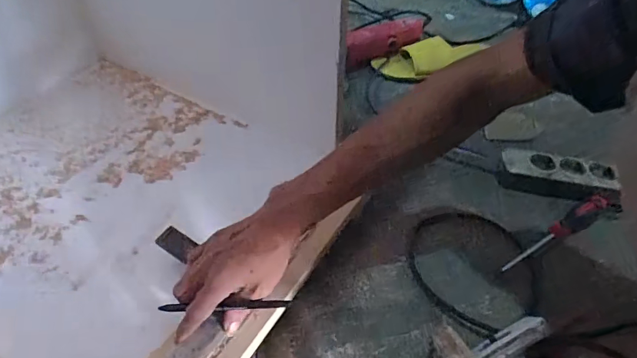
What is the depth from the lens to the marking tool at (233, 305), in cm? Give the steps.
Edge pixels: (157, 309), (291, 302)
Actual size across the view ≈ 13.7 cm
Size in the image = √((291 − 157)² + (309 − 302)²) = 134 px
Focal length ≈ 440 px
Depth = focal length × actual size ÷ size in the image = 440 × 13.7 ÷ 134 = 45.0 cm
